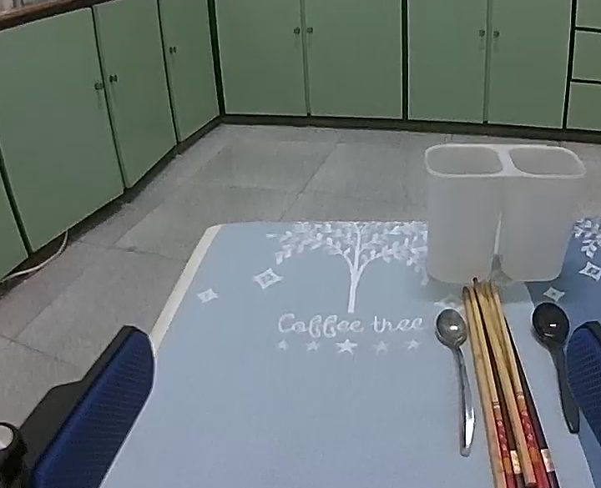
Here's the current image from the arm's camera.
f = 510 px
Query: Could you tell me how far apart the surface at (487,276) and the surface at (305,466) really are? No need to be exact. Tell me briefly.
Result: Roughly 27 cm in a straight line.
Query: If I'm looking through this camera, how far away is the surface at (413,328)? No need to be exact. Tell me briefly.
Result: 45 cm, roughly.
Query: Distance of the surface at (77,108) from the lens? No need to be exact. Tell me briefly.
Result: Depth: 155 cm.
